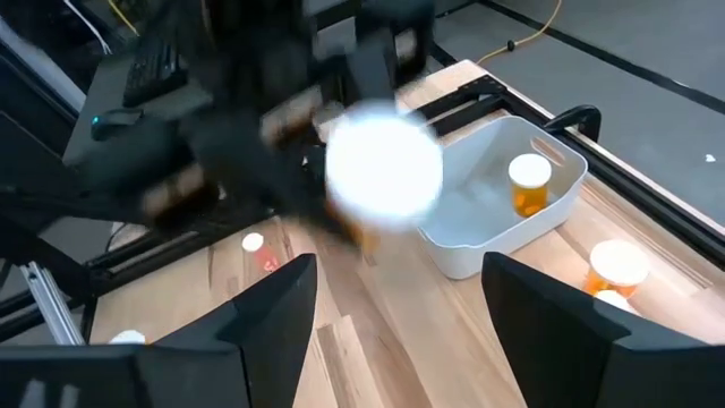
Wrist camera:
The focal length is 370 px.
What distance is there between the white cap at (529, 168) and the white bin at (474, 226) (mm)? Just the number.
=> 99
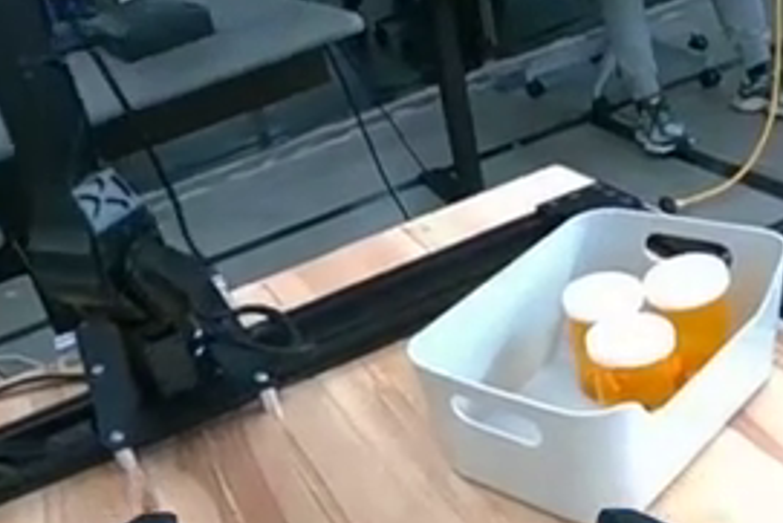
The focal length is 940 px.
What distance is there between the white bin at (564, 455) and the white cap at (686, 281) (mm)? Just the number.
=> 142
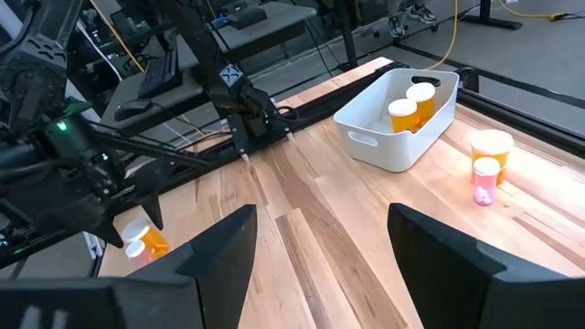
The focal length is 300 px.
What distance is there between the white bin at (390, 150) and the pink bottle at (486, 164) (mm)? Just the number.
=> 128
